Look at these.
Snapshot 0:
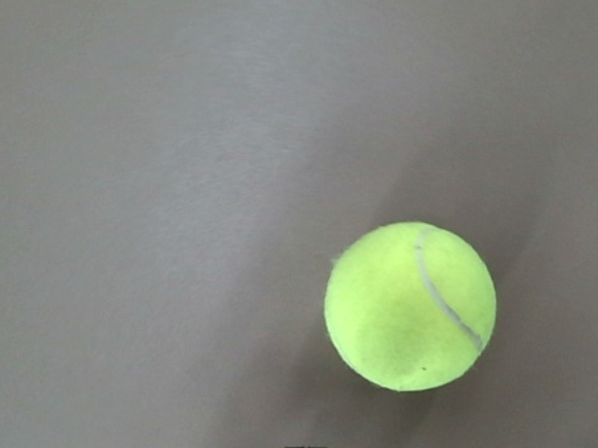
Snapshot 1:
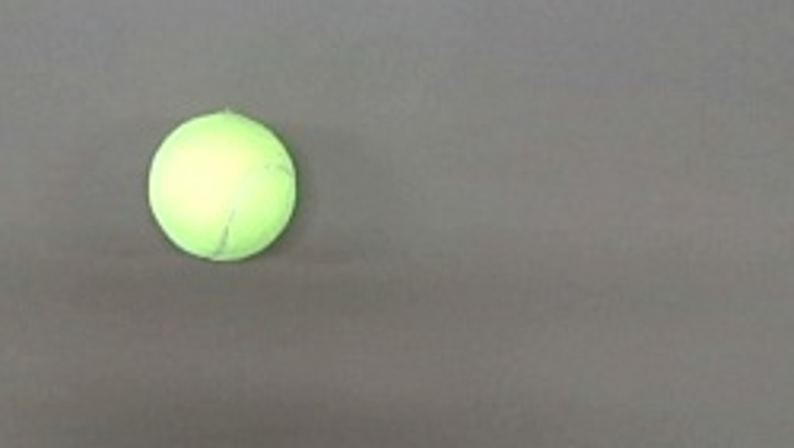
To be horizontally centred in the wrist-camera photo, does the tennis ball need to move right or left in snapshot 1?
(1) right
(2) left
1
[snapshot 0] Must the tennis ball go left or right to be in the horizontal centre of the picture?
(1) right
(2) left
2
